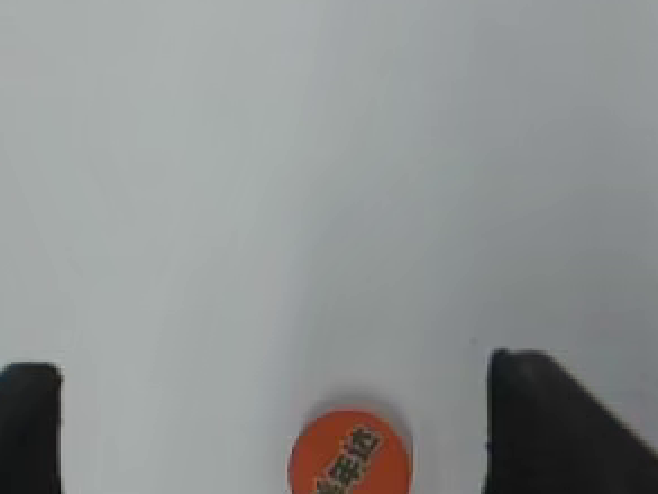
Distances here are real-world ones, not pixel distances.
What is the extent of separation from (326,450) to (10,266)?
99 mm

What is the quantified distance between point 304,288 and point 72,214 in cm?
6.6

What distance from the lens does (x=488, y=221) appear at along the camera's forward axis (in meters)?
0.282

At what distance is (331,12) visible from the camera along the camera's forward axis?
301mm

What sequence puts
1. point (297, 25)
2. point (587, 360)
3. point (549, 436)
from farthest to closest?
point (297, 25) > point (587, 360) > point (549, 436)

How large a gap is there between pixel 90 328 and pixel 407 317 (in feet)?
0.267

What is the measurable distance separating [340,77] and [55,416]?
19.3cm

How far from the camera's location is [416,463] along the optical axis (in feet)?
0.880

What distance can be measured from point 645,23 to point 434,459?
127 millimetres

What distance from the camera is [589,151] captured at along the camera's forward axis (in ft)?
0.934

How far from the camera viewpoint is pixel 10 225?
0.959ft

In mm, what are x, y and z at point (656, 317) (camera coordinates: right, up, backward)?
(79, -17, -272)

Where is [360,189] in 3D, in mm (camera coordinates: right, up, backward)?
(8, 15, -287)

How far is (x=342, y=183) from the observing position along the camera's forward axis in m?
0.288

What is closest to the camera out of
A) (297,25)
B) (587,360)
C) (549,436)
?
(549,436)

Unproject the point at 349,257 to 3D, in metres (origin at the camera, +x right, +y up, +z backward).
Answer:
(0.005, -0.003, -0.283)

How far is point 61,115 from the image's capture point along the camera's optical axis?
0.300 metres

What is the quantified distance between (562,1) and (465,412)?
0.370 feet

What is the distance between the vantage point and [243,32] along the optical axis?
30.2 centimetres

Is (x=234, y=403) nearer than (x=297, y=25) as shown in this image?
Yes

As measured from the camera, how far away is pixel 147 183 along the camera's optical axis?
0.292m

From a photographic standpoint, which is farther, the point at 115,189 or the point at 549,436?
the point at 115,189
